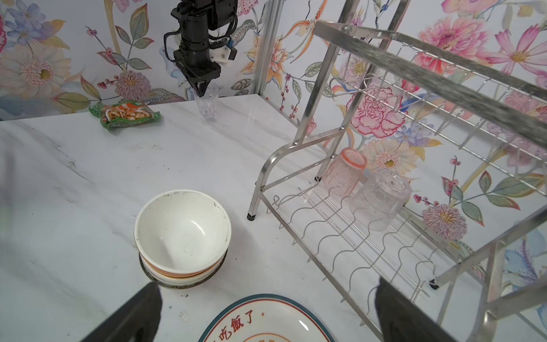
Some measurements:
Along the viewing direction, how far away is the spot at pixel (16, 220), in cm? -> Around 31.4 cm.
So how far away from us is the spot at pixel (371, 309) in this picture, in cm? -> The camera is 38.0 cm from the spot at pixel (371, 309).
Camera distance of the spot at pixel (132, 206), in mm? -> Roughly 385 mm from the viewpoint.
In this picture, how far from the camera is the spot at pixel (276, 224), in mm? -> Maybe 447 mm.
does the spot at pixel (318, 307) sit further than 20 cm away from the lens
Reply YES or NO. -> YES
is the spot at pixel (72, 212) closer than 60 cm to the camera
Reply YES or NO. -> YES
